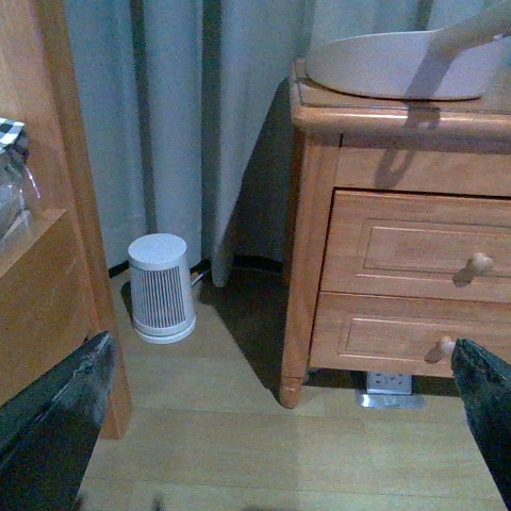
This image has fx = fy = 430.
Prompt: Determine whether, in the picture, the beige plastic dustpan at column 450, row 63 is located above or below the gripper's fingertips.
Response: The beige plastic dustpan at column 450, row 63 appears above the gripper's fingertips in the picture.

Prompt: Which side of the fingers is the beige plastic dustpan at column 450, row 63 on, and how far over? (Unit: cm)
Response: Probably 20 centimetres to the right.

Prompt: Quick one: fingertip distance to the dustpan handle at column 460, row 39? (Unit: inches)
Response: Looks like 16 inches.

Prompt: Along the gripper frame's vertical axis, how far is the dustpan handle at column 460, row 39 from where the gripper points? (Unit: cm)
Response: Move 5 centimetres up.

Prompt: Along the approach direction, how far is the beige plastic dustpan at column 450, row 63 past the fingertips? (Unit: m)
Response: 0.40 metres forward.

